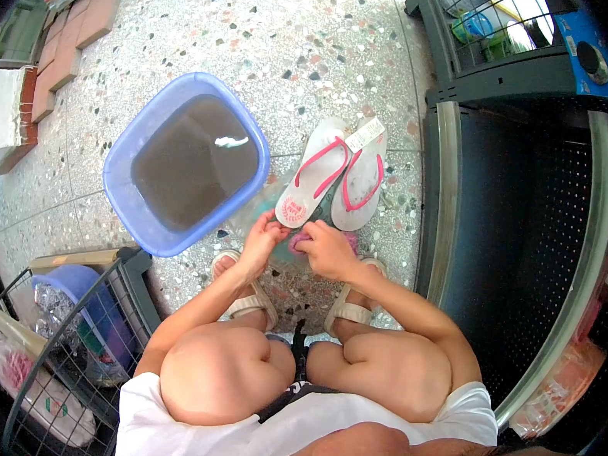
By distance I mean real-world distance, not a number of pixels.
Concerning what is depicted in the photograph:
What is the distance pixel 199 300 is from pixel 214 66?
511 millimetres

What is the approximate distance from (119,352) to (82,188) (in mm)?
517

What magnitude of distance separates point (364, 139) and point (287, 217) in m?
0.230

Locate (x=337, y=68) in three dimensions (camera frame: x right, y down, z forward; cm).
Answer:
(8.0, -36.7, 45.0)

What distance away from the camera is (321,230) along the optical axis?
0.428 m

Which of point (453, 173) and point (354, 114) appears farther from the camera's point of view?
point (354, 114)

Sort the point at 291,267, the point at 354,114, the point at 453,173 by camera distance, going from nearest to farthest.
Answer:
the point at 453,173, the point at 354,114, the point at 291,267

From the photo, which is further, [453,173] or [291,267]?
[291,267]

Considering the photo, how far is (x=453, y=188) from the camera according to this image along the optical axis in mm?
394

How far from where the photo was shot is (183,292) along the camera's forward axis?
1.963 feet

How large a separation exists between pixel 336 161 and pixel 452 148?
0.243 meters

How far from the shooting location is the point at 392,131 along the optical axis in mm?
497

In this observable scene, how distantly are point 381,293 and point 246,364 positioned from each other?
25.0cm

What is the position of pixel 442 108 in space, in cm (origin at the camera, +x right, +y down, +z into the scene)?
(27.2, -23.3, 36.1)

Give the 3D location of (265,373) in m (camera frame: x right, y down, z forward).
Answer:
(-0.043, 0.171, 0.237)

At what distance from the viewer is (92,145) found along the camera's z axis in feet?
1.511

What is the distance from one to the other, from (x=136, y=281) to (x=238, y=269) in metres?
0.331

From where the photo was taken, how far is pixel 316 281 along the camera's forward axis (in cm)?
60.5

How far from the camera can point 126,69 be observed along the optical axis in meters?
0.408

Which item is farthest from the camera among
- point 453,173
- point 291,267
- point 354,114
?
point 291,267

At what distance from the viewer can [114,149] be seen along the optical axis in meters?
0.361

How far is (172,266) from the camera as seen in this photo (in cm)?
57.7
